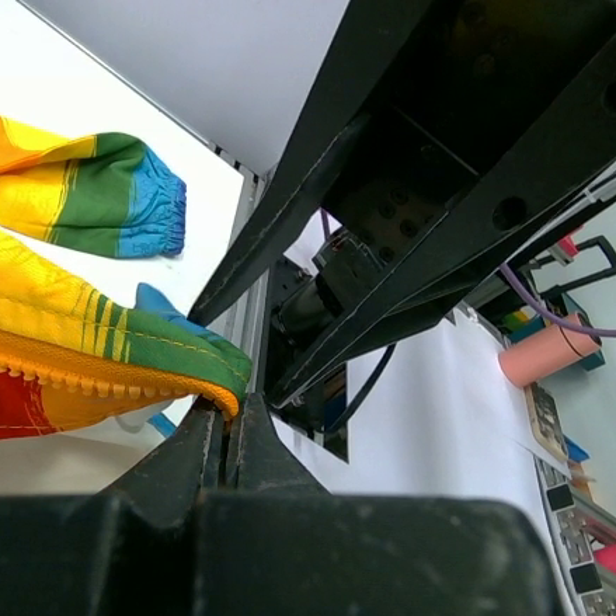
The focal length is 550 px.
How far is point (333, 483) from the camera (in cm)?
46.7
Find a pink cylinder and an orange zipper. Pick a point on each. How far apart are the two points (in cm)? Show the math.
Pink cylinder: pixel (547, 351), depth ≈ 82.0 cm
Orange zipper: pixel (2, 351), depth ≈ 12.7 cm
Gap in the image plane ≈ 49.8 cm
Depth gap = 82.0 − 12.7 = 69.3 cm
Total distance = √(gap in the image plane² + depth gap²) = √(49.8² + 69.3²) = 85.3 cm
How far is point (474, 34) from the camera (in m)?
0.137
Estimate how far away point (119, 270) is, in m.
0.433
